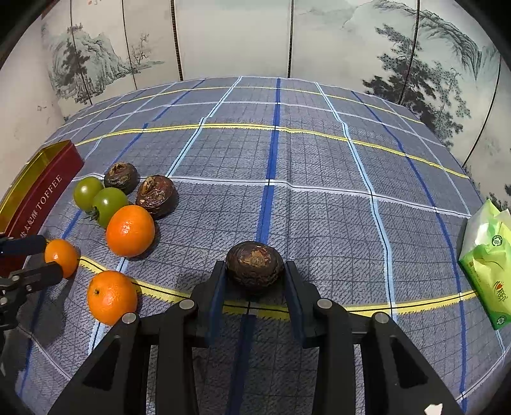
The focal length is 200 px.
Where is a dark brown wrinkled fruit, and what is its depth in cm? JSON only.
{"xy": [252, 264], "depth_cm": 10.6}
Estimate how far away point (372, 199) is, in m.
0.167
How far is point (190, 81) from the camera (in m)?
0.452
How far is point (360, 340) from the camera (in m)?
0.061
